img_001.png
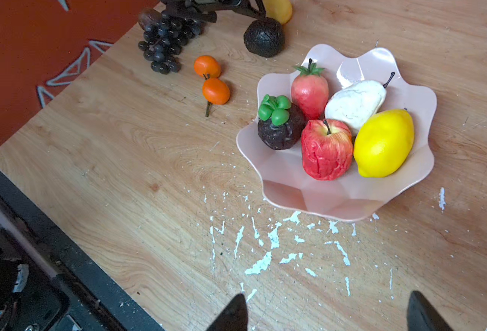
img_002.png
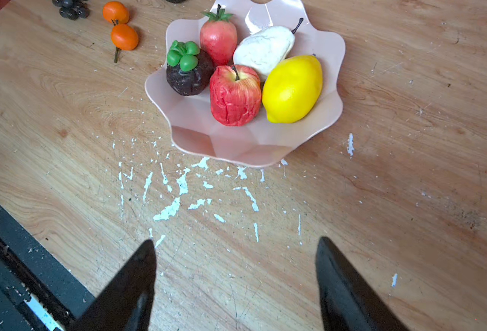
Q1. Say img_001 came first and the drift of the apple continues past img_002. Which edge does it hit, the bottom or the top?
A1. the top

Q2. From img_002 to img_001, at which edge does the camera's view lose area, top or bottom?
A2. bottom

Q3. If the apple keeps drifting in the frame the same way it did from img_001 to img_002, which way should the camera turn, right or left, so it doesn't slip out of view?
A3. left

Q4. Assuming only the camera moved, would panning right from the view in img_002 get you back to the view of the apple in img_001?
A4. no

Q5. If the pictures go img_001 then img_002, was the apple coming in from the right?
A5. yes

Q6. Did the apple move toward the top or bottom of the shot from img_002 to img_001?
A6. bottom

